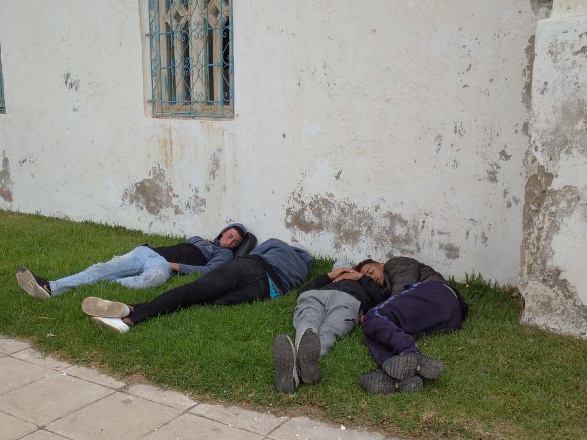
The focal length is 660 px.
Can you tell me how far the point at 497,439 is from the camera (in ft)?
9.69

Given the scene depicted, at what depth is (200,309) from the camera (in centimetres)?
454

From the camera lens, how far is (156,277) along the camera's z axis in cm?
510

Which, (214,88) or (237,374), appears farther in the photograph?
(214,88)

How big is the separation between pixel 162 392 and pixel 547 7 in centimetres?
338

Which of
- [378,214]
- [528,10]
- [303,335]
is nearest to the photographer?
[303,335]

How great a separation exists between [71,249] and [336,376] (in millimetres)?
3507

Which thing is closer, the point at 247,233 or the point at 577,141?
the point at 577,141

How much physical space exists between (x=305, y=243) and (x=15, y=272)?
2.42m

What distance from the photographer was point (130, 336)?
13.4ft

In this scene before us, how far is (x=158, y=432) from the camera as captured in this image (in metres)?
3.12

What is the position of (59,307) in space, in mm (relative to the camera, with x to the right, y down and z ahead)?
(-1646, 615, 4610)

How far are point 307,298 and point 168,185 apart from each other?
9.22ft

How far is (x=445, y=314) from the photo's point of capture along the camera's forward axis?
4126 mm

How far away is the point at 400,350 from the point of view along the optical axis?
3.58 meters

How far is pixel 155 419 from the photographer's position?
3.24m

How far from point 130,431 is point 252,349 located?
94 centimetres

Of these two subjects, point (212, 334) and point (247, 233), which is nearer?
point (212, 334)

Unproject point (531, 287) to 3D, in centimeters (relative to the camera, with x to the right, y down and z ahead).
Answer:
(149, 42, 410)

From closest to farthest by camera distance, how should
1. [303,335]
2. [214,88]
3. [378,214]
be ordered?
1. [303,335]
2. [378,214]
3. [214,88]

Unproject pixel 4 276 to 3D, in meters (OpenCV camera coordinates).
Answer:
(-2.36, 0.46, 5.36)

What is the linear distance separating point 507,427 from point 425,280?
1.51 meters

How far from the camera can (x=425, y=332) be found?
13.5ft
